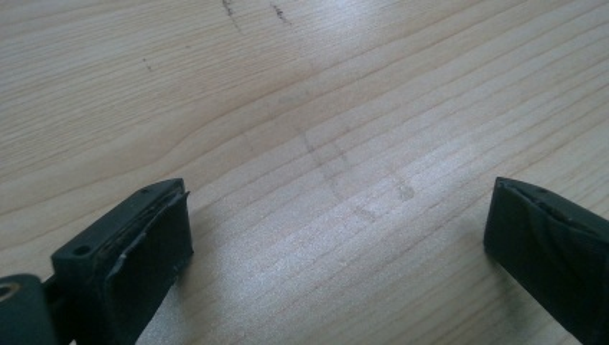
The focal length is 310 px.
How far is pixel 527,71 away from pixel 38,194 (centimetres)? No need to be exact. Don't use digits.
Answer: nineteen centimetres
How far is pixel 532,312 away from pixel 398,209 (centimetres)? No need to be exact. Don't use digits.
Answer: five centimetres
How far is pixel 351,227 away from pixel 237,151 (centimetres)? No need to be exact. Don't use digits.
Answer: five centimetres
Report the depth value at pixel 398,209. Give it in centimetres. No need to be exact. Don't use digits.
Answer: ten centimetres
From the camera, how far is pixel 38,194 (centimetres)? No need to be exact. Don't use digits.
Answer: eleven centimetres
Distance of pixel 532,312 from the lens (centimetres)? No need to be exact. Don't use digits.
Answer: nine centimetres
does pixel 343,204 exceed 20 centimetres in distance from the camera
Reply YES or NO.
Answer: NO
